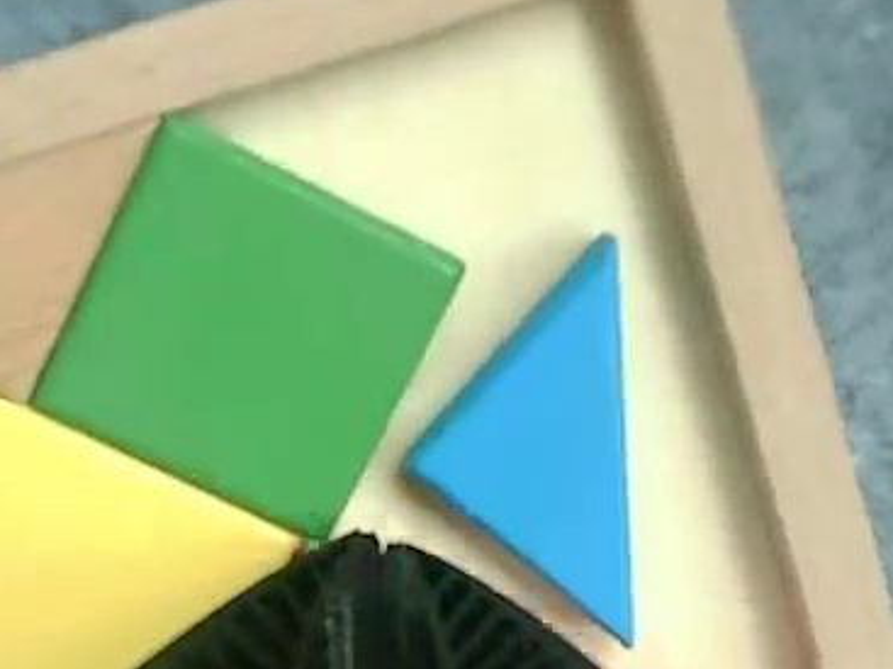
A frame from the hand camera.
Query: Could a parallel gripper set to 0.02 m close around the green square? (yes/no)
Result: no
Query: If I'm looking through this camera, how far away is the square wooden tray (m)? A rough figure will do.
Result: 0.12
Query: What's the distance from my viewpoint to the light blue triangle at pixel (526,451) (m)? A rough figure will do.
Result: 0.12
